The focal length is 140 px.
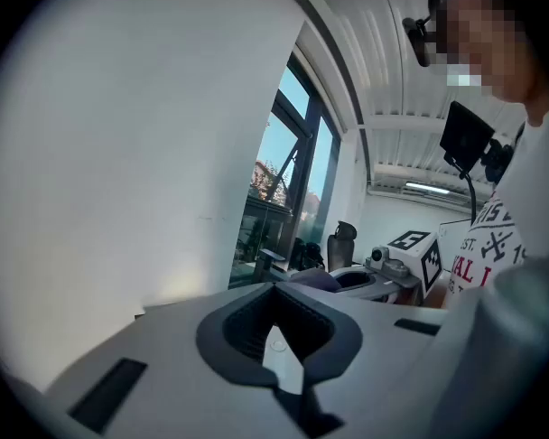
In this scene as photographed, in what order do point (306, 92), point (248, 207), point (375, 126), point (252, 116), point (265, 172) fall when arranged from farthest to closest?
1. point (375, 126)
2. point (306, 92)
3. point (265, 172)
4. point (248, 207)
5. point (252, 116)

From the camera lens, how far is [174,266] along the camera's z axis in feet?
1.07

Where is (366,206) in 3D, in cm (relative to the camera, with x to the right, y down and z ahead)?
(298.8, -41.8, 396.8)

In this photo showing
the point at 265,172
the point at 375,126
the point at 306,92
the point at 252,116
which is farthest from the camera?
the point at 375,126

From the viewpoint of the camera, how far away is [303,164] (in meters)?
1.24

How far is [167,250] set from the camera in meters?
0.31

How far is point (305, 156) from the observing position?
4.042ft

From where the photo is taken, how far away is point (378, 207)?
3741 millimetres

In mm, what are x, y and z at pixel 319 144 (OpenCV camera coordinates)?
(586, -972, 1604)

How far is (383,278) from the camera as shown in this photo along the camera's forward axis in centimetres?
14.8

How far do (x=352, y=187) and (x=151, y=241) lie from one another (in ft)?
7.95

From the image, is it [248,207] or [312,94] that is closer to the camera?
[248,207]

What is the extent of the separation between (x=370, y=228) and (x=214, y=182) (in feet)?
15.52

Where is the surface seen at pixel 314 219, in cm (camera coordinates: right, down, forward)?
(59.6, -0.6, 197.9)

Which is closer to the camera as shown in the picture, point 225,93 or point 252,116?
point 225,93

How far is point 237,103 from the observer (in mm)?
357

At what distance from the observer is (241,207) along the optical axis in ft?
1.53

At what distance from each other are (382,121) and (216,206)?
2.60 m

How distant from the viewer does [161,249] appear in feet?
0.96

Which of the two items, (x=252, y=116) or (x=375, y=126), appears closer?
(x=252, y=116)

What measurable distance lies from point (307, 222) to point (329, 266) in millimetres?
793

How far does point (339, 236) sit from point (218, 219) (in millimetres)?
1123

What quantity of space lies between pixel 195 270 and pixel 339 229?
120.8cm
